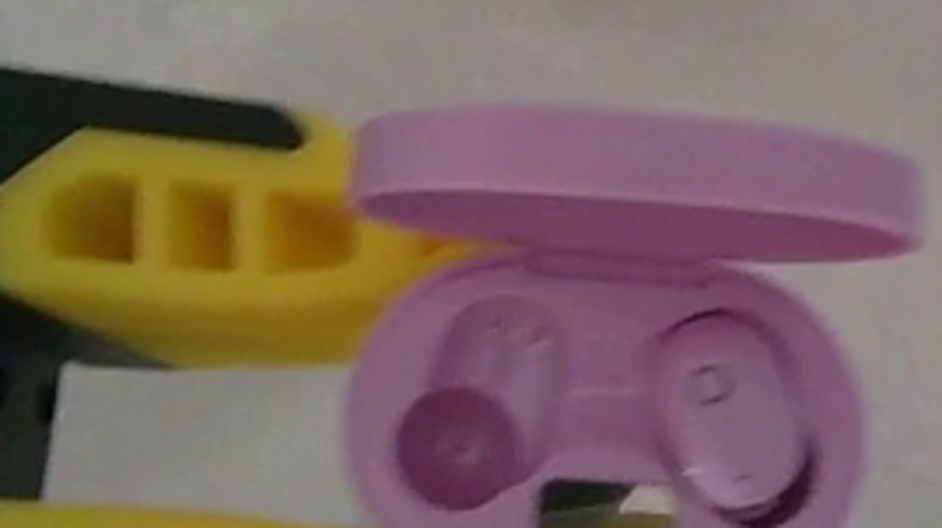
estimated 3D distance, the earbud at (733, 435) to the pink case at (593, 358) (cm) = 1.8
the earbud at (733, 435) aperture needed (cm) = 1.6
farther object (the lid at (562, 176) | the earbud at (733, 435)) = earbud
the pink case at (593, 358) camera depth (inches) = 6.1
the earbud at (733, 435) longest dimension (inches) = 0.9
